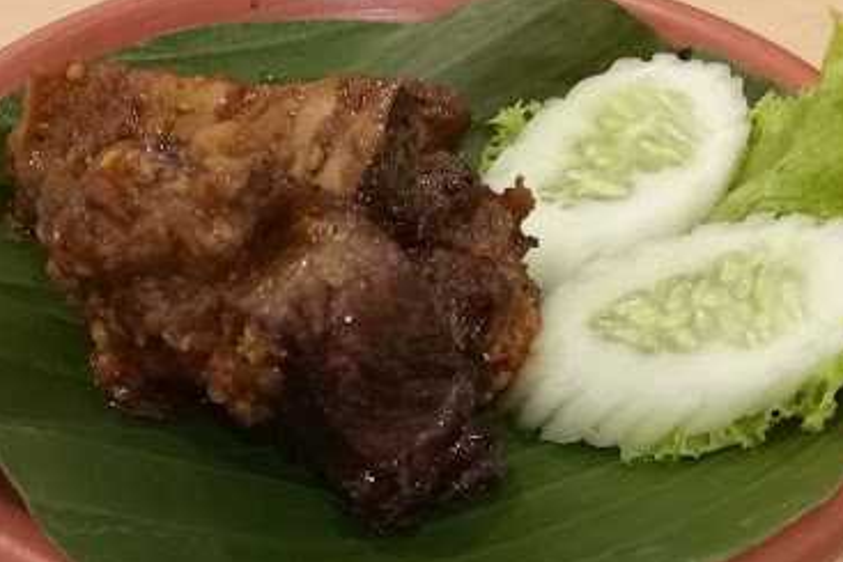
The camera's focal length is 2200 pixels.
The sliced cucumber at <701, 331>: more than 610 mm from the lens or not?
No
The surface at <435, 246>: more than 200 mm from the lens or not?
Yes
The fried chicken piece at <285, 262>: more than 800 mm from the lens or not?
No
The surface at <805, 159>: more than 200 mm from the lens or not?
Yes
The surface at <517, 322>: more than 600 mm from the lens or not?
No
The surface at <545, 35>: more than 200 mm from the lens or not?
Yes
